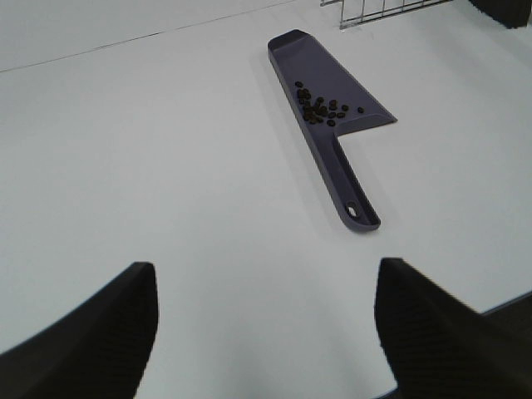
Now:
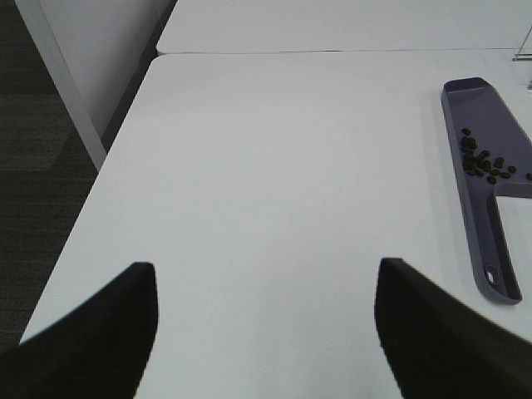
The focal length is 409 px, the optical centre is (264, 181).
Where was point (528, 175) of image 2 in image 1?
[359, 109]
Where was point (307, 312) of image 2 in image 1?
[201, 310]
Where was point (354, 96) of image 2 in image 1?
[188, 77]
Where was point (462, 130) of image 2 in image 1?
[295, 84]
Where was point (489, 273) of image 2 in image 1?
[350, 208]
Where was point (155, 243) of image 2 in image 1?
[11, 304]
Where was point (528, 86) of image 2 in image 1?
[339, 27]
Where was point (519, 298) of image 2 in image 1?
[379, 222]
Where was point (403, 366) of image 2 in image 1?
on the gripper
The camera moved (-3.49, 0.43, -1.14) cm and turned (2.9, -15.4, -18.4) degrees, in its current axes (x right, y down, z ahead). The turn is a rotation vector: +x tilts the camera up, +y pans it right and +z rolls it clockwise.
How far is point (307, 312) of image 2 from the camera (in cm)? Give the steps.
In image 1: (201, 310)
Lens distortion: small
Without the rotation = (201, 310) rotated by (-2.9, 15.4, 18.4) degrees = (269, 321)
Shift in x = 269 − 307 = -38 px
Pixels from centre = 269 − 264 = 5 px
Depth = (focal length × move right − pixels from centre × move ahead) / shift = (409 × (-3.49) − 5 × (-1.14)) / (-38) = (-1427.41 − (-5.7)) / (-38) = -1421.71 / (-38) = 37.4 cm
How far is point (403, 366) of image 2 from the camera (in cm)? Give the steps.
In image 1: it moves with the camera, so can't triangulate
Depth ≈ 10.3 cm
